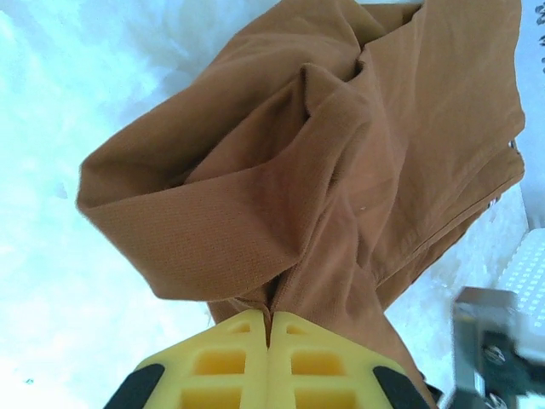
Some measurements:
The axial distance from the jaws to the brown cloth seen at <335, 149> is 2 in.
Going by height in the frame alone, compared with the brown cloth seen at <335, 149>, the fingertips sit lower.
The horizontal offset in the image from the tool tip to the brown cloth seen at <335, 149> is 1 in right.
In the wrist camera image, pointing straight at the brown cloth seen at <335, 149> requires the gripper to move up.
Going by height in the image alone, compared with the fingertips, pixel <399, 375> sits lower.
